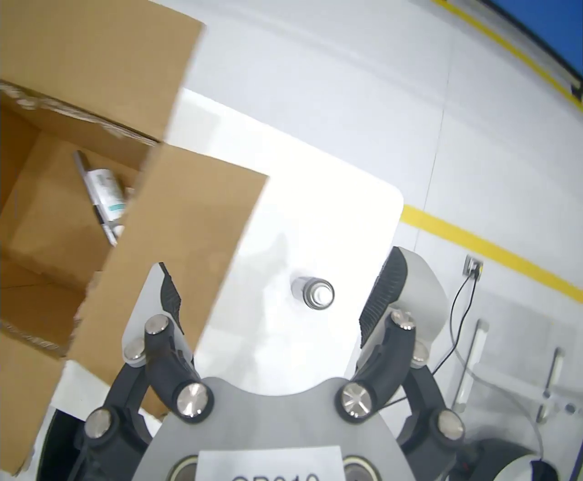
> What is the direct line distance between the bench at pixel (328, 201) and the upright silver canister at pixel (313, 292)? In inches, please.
7.4 inches
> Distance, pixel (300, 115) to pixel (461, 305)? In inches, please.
49.8 inches
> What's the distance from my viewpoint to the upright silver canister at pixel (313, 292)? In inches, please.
11.7 inches
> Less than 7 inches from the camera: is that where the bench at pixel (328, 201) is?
No
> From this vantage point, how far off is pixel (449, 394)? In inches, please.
41.0 inches
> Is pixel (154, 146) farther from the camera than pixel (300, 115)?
No
